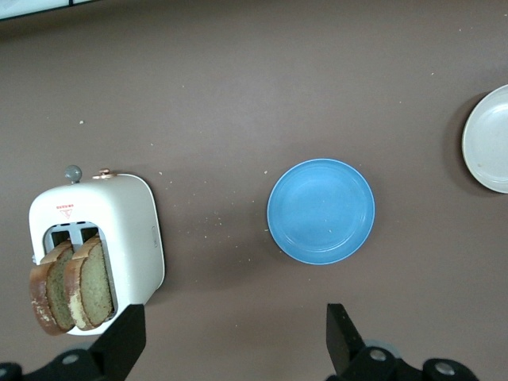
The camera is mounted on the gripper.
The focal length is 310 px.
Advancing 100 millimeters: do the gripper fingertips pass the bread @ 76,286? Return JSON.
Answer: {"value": false}
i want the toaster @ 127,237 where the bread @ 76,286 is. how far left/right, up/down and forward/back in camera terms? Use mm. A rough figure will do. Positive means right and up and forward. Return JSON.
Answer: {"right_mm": -28, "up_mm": -47, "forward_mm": -79}
